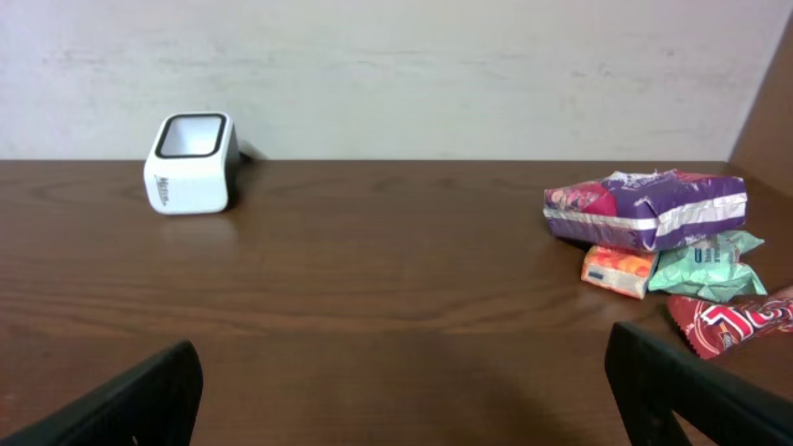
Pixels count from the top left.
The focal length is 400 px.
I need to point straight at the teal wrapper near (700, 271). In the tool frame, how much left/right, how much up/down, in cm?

Right: 26.4 cm; down: 11.1 cm.

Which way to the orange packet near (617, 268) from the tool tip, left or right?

Right.

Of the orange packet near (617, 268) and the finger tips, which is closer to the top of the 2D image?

The orange packet near (617, 268).

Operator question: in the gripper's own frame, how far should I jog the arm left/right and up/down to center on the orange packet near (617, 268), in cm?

Right: 19.8 cm; down: 11.4 cm.

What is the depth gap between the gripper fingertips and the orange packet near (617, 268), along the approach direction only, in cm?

23.6 cm.

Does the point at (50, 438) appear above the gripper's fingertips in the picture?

No.

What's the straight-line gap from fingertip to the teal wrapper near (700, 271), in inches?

14.4 in.

